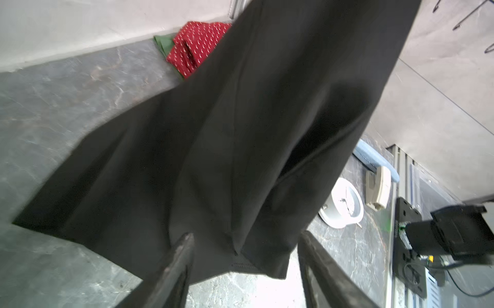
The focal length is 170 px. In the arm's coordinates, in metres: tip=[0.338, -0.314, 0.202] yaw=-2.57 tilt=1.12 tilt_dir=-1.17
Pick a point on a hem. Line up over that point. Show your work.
Hem: at (240, 264)
Going straight down, the gripper lands at: (202, 265)
Error right in the image ≈ 0.055 m
Error up in the image ≈ 0.003 m
Image right, in the arm's axes = (cos(yaw), sin(yaw)) = (cos(-2.57), sin(-2.57)) = (-0.841, -0.541)
Image up, in the arm's axes = (-sin(yaw), cos(yaw)) = (0.541, -0.841)
Move = error right × image right + error up × image up = 0.055 × (-0.841, -0.541) + 0.003 × (0.541, -0.841) = (-0.045, -0.032) m
Goal = tip + move = (0.338, -0.314) + (-0.045, -0.032) = (0.293, -0.346) m
Distance to move = √((-0.045)² + (-0.032)²) = 0.055 m
Lined up to begin with (within 0.02 m)? 0.055 ≥ 0.02, so no
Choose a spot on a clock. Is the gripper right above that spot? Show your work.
Clock: at (344, 202)
Going straight down, the gripper lands at: (202, 265)
Error right in the image ≈ 0.258 m
Error up in the image ≈ 0.099 m
Image right, in the arm's axes = (cos(yaw), sin(yaw)) = (cos(-2.57), sin(-2.57)) = (-0.841, -0.541)
Image up, in the arm's axes = (-sin(yaw), cos(yaw)) = (0.541, -0.841)
Move = error right × image right + error up × image up = 0.258 × (-0.841, -0.541) + 0.099 × (0.541, -0.841) = (-0.163, -0.223) m
Goal = tip + move = (0.338, -0.314) + (-0.163, -0.223) = (0.175, -0.537) m
Distance to move = √((-0.163)² + (-0.223)²) = 0.276 m
Lined up (within 0.02 m)? 0.276 ≥ 0.02, so no
